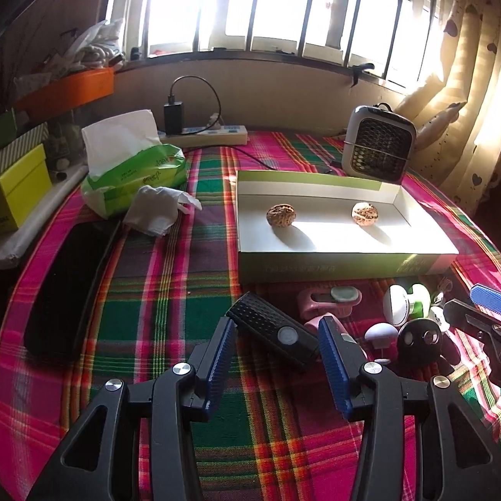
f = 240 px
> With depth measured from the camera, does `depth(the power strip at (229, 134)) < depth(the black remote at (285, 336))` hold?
No
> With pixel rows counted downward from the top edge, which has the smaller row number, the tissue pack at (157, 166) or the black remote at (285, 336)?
The tissue pack
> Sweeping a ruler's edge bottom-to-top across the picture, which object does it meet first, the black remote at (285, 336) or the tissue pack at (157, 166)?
The black remote
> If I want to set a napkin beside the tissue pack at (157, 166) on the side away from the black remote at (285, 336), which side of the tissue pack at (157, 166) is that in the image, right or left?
Left
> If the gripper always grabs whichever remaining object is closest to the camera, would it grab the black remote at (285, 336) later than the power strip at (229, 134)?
No
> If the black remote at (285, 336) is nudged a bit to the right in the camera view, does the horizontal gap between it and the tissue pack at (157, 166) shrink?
No
